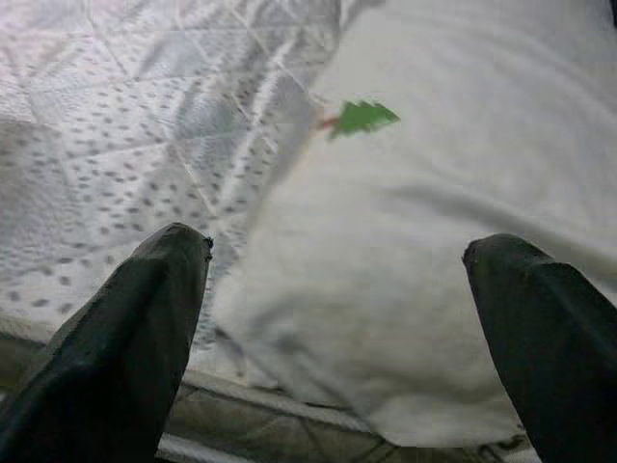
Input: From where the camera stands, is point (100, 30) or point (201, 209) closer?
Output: point (201, 209)
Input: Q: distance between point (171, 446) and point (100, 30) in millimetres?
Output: about 460 mm
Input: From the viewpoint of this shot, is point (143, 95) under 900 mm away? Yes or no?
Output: yes
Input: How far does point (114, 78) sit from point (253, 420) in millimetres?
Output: about 369 mm
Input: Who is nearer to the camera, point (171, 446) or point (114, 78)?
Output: point (171, 446)
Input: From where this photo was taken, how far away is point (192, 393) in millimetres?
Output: about 255 mm
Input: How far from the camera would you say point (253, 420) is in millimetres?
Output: about 258 mm
